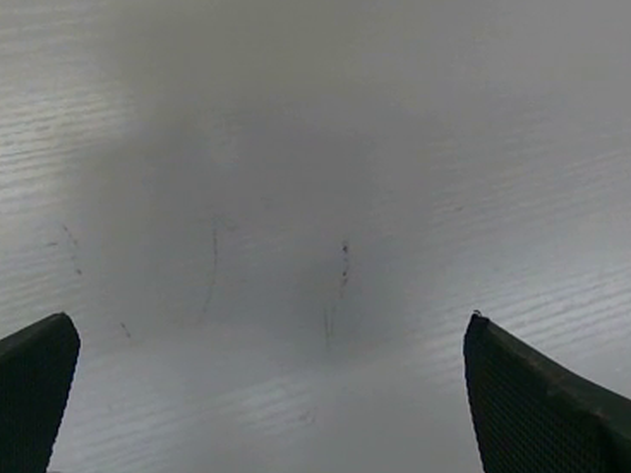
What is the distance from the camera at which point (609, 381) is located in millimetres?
319

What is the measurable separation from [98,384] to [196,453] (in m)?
0.05

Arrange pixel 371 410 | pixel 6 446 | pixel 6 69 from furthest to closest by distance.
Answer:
pixel 371 410 → pixel 6 69 → pixel 6 446

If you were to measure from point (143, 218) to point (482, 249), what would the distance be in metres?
0.14

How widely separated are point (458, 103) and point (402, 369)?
0.12m

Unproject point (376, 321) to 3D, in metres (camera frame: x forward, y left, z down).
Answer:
(0.286, -0.026, 0.036)

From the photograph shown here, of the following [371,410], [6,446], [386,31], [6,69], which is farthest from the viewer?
[371,410]

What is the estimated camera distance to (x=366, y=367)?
0.947ft

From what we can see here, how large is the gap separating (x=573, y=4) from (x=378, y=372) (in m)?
0.17

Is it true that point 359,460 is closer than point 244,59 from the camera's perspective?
No

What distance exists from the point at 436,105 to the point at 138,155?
4.70 inches

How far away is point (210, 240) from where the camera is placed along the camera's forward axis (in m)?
0.26

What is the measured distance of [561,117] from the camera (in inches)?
11.35

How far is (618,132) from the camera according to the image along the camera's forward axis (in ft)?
0.97

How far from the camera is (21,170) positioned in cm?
24.2

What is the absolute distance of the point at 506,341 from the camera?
0.13 m

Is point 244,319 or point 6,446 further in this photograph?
point 244,319

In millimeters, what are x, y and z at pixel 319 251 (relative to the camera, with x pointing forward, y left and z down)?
(274, -2, 6)

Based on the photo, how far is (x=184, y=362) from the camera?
270mm

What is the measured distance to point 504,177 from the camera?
0.29 metres

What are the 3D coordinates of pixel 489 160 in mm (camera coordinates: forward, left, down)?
(284, -72, -32)

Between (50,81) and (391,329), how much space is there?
167mm
